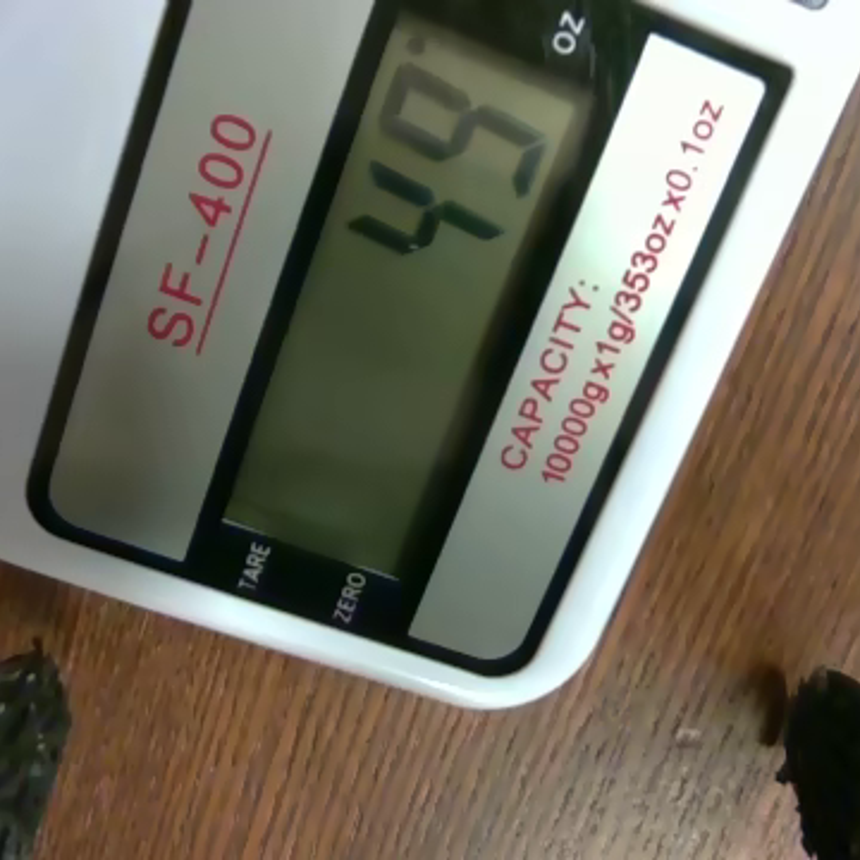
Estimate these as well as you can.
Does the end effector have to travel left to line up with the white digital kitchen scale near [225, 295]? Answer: Yes.
